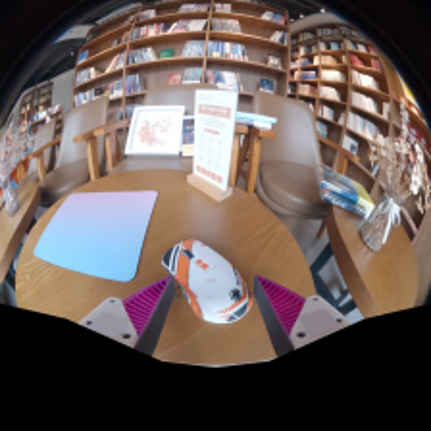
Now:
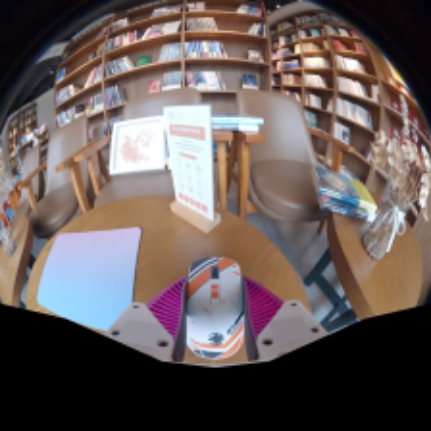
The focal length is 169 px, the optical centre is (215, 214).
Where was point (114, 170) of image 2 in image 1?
[130, 150]
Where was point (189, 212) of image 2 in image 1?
[204, 184]
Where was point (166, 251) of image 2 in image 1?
[180, 211]
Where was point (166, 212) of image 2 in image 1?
[182, 183]
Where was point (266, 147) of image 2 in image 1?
[276, 147]
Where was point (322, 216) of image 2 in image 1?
[323, 215]
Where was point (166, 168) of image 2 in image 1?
[180, 154]
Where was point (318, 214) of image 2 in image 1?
[319, 211]
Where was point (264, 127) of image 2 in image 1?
[276, 128]
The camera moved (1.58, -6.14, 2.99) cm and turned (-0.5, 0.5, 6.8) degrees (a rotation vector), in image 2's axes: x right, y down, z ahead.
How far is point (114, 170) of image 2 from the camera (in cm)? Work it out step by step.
Same point in image 1: (130, 150)
Lens distortion: too large to triangulate
Depth by eye ≈ 69.4 cm
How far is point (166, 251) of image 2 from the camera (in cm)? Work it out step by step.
Same point in image 1: (180, 211)
Lens distortion: small
Corrected for the turn = (180, 211) rotated by (0.5, -0.5, -6.8) degrees = (178, 214)
Parallax in y = 214 - 251 = -37 px
Pixels from centre = 214 - 214 = 0 px
Depth = (focal length * move down - pixels from centre * move ahead) / parallax = (169 * (-6.14) - 0 * 2.99) / (-37) = (-1037.66 - 0) / (-37) = -1037.66 / (-37) = 28.0 cm
